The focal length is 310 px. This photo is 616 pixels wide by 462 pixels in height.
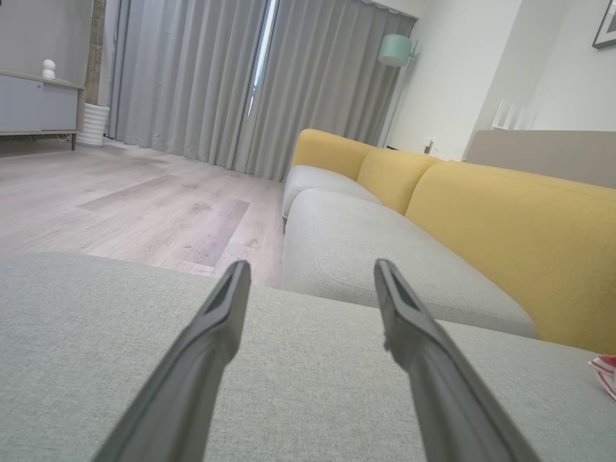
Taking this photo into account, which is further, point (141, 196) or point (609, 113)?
point (141, 196)

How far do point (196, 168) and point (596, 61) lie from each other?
2.992m

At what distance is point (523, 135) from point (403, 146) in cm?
148.1

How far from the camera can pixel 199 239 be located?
1488 mm

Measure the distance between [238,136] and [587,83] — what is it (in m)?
3.014

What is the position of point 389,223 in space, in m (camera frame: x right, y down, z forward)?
(0.295, -0.027, 1.137)

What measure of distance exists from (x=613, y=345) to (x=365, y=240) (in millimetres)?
600

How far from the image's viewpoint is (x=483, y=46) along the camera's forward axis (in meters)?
1.926

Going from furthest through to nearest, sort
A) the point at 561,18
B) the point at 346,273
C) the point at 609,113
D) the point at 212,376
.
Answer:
1. the point at 561,18
2. the point at 609,113
3. the point at 346,273
4. the point at 212,376

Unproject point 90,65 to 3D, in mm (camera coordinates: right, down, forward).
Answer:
(-1873, -1434, 2695)

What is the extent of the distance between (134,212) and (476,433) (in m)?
1.802

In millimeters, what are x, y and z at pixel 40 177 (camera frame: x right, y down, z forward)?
(-1477, -297, 1700)

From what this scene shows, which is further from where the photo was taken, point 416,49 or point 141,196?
point 416,49

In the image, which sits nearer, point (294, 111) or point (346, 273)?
point (346, 273)

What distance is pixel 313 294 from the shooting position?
648mm

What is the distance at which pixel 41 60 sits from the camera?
2293 mm

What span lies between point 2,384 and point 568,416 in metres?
0.507

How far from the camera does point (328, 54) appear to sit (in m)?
3.392

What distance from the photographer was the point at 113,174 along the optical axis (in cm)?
213.5

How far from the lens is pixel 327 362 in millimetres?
302

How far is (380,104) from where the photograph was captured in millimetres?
3574

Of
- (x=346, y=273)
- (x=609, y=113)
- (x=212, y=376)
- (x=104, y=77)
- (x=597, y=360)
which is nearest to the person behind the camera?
(x=212, y=376)

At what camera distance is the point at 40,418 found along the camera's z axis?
0.184 meters
